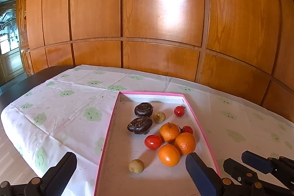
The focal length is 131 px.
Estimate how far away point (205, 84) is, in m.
0.521
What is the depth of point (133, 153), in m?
0.231
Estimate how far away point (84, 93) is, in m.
0.432
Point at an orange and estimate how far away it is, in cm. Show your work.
Pixel: (169, 132)
Edges: (162, 140), (174, 124)
Apparent size = √((174 − 162)² + (140 − 124)²) = 20 px
Physical size ≈ 3.8 cm
Distance from the camera = focal length × physical size ÷ apparent size = 131 × 3.8 ÷ 20 = 24.9 cm
